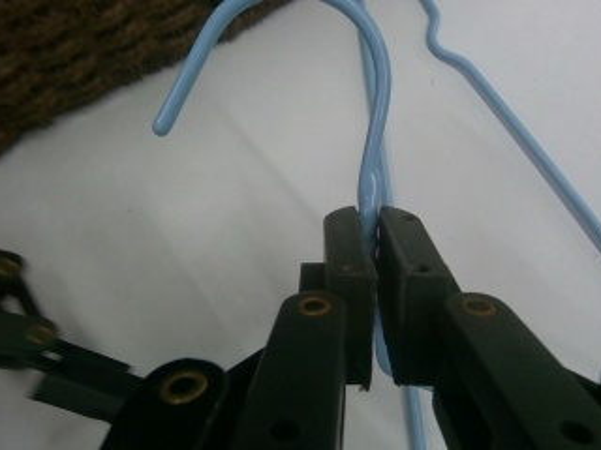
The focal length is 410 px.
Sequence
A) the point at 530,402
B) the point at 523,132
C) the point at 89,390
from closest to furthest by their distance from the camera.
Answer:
the point at 530,402 → the point at 89,390 → the point at 523,132

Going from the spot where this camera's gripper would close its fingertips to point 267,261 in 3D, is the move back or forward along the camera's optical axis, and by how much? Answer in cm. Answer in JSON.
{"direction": "forward", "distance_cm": 6.6}

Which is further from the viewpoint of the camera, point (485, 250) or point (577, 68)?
point (577, 68)

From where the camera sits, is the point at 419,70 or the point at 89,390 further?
the point at 419,70

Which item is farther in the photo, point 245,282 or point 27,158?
point 27,158

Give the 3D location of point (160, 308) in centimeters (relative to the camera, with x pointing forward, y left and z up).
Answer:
(17.5, 5.8, -3.5)

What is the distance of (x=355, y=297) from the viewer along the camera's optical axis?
0.254 feet

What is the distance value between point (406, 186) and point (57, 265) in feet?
0.517

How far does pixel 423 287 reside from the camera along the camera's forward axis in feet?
0.242

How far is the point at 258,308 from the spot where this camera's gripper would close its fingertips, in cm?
7.5

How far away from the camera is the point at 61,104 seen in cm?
19.5

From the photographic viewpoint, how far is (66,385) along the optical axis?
0.117 meters

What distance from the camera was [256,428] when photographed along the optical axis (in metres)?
0.047

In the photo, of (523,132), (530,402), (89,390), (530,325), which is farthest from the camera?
(523,132)

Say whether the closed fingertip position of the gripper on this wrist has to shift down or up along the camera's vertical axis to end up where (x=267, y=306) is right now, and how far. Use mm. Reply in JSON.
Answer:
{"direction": "down", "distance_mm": 28}

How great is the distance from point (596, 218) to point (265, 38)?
0.182m

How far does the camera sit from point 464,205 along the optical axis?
179 millimetres

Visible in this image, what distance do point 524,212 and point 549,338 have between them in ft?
0.179

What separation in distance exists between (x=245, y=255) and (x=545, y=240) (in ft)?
0.431

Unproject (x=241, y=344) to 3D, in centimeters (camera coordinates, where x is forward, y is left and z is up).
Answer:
(16.8, 2.4, -4.8)

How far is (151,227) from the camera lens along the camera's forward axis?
18.6 centimetres

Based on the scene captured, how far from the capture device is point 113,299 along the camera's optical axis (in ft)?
0.583

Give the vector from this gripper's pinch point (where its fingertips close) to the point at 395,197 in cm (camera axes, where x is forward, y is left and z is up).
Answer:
(7.2, -2.6, 1.9)

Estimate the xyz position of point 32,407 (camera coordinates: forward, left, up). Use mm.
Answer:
(167, 104, -72)

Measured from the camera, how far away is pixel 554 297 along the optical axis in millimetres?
163

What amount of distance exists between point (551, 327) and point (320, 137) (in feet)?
0.426
